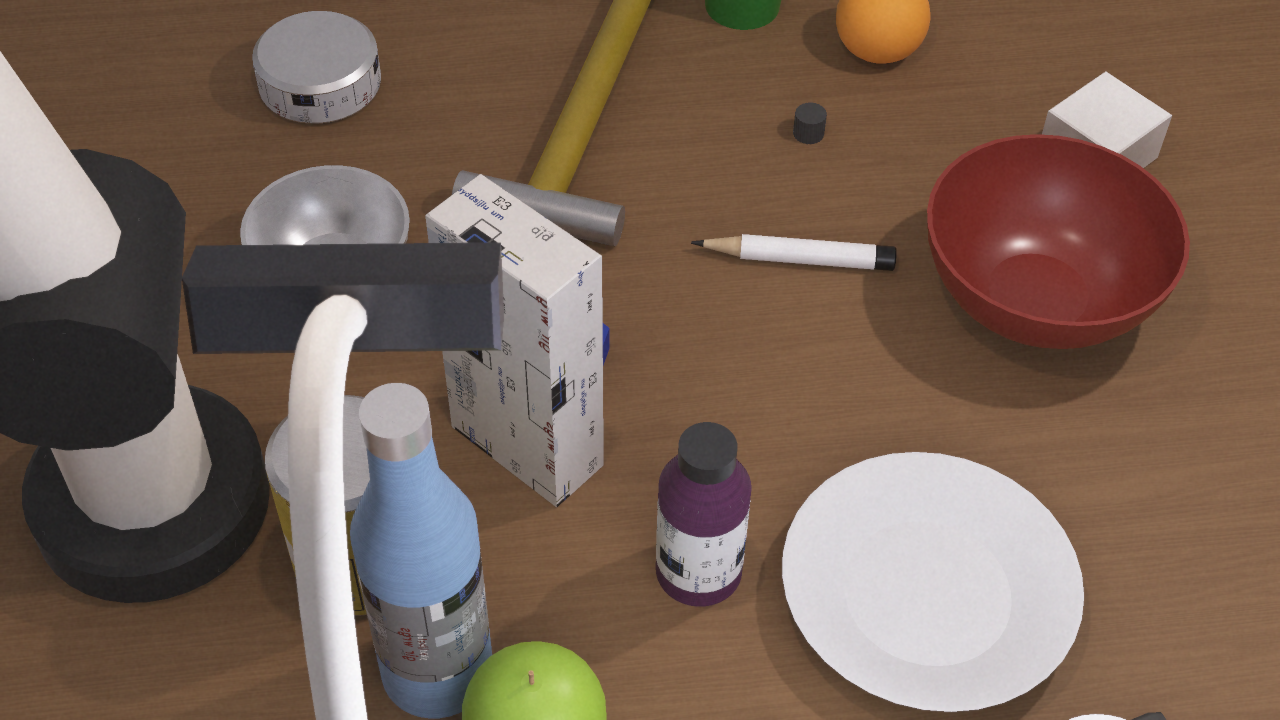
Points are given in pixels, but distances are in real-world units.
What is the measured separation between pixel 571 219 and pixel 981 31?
0.361 meters

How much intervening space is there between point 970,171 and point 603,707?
1.430 feet

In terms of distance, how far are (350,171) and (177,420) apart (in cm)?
25.7

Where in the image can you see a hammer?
(578, 135)

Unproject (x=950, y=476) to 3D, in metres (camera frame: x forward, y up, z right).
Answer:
(0.979, -0.067, 0.178)

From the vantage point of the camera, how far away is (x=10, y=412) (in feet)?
2.669

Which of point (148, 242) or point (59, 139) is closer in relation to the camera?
point (59, 139)

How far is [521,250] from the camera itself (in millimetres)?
858

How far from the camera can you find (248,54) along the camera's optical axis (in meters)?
1.220

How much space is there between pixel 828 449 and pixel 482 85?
0.383m

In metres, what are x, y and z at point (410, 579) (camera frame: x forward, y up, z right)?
(0.791, -0.102, -0.106)

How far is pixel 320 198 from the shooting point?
110.3 centimetres

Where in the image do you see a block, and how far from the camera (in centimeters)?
(1111, 119), 112.9 centimeters

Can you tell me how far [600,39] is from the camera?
1.198 metres

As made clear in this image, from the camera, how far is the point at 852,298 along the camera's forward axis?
108.4 centimetres

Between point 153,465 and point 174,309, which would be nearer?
point 174,309

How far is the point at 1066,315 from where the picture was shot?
107.2 centimetres

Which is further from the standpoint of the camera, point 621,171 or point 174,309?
point 621,171

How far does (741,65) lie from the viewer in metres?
1.219
